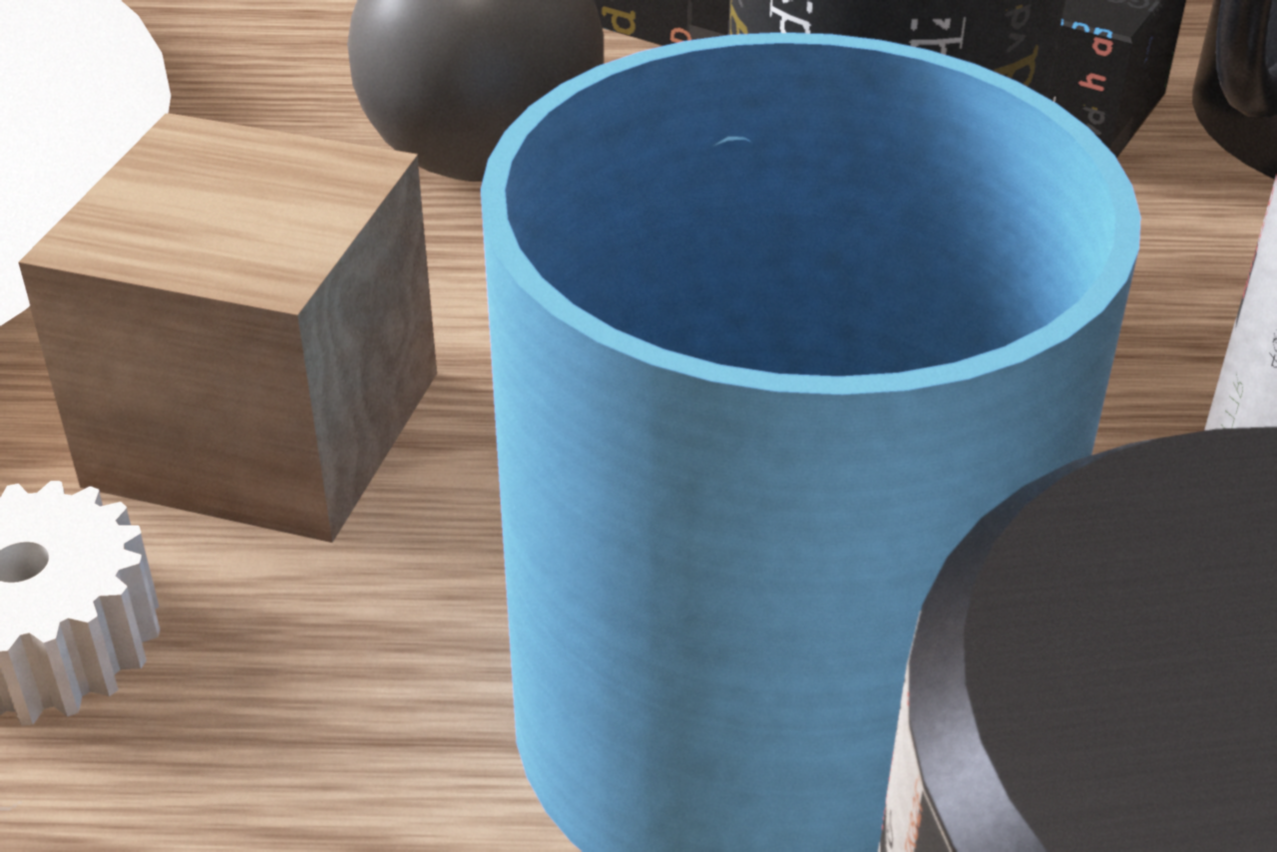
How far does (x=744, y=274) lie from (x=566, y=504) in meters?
0.070

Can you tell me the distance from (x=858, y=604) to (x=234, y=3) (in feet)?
1.053

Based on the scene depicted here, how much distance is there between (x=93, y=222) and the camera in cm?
29.5

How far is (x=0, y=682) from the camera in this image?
0.899ft

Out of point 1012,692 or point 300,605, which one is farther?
point 300,605

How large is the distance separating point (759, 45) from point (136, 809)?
0.482 ft

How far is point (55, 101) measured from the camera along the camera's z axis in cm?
40.3

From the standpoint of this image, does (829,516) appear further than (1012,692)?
Yes

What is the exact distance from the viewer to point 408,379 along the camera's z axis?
330 millimetres

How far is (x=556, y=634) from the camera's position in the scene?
233mm

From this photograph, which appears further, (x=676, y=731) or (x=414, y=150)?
(x=414, y=150)

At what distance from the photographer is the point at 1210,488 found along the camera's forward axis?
0.157 m

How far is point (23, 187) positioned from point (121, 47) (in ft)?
0.185

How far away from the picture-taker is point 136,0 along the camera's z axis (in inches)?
18.38

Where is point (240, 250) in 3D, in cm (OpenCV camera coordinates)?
(-6.6, -2.9, 28.9)

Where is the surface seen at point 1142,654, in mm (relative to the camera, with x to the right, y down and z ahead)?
(41, 19, 141)

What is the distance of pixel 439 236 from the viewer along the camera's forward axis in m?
0.382

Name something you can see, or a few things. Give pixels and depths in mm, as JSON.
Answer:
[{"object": "block", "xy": [237, 321], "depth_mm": 281}]
